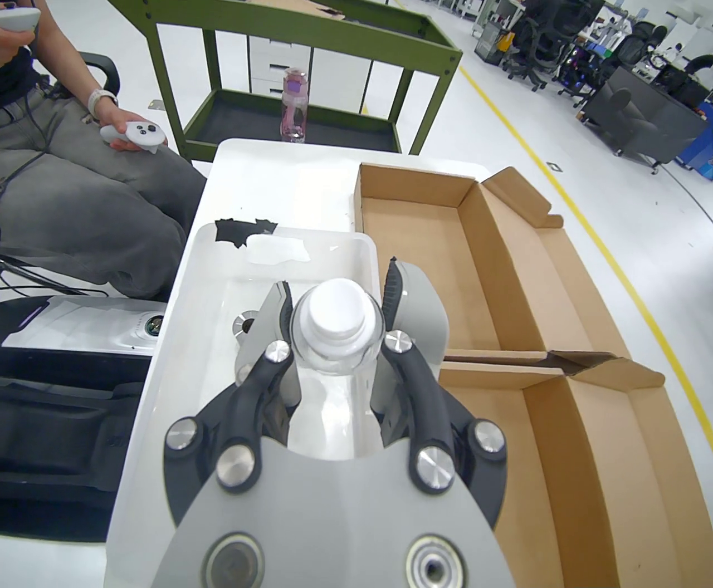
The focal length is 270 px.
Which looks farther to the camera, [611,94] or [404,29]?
[611,94]

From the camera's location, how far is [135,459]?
17.6 centimetres

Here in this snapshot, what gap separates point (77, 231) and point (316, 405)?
1.559ft

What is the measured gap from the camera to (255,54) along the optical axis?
60.02 inches

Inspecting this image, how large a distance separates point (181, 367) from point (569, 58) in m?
5.497

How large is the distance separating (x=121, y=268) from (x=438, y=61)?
76.7 cm

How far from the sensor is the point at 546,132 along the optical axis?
2.470 m

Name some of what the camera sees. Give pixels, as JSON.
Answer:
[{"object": "white cap", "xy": [337, 323]}, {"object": "small silver metal ring", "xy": [243, 323]}]

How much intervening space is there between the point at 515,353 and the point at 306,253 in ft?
0.891

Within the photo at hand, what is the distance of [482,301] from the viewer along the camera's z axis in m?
0.406

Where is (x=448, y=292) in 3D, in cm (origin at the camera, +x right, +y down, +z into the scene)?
(15.3, 1.4, 40.6)

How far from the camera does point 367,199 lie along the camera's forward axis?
0.489 m

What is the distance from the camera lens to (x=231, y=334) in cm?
33.0

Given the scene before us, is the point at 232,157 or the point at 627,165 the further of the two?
the point at 627,165

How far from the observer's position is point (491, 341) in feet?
1.218

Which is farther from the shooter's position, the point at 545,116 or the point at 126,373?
the point at 545,116

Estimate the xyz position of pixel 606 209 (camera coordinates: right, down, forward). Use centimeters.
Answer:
(196.9, -56.5, 189.2)

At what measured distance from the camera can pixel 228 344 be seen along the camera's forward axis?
1.061 ft
